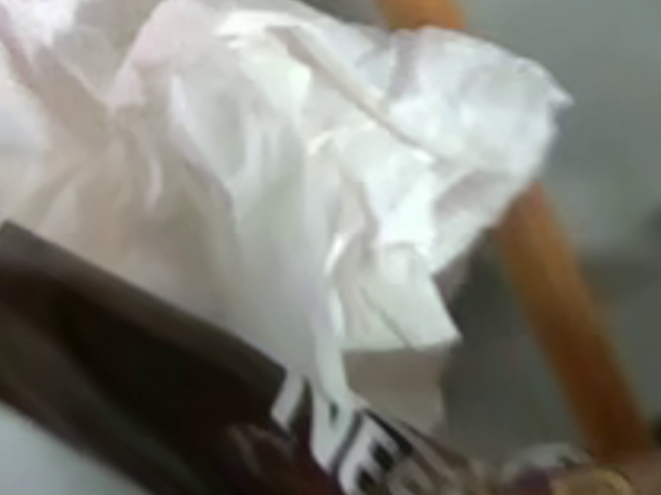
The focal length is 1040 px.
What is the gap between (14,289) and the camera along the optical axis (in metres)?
0.085

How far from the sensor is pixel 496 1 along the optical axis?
5.06 inches

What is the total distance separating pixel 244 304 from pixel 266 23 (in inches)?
0.98

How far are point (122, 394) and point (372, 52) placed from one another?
0.122 feet

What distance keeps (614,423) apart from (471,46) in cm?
4.4

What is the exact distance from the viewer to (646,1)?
127mm

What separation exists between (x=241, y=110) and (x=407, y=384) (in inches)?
1.12

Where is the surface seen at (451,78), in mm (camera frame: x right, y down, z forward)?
(11, -16, 97)

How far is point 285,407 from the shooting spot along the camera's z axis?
0.294 ft

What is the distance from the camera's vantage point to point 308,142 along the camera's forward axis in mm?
95

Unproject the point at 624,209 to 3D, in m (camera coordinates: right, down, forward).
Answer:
(0.039, -0.005, 0.133)

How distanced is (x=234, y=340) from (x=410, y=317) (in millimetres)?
16

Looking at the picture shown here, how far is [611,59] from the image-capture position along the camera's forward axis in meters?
0.129

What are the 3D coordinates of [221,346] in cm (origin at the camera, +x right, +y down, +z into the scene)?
(-0.8, 0.8, 9.0)

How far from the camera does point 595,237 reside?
0.134 m

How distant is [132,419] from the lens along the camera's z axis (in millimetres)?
83

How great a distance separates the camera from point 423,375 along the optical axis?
9.9 centimetres

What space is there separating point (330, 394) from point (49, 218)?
0.028 meters
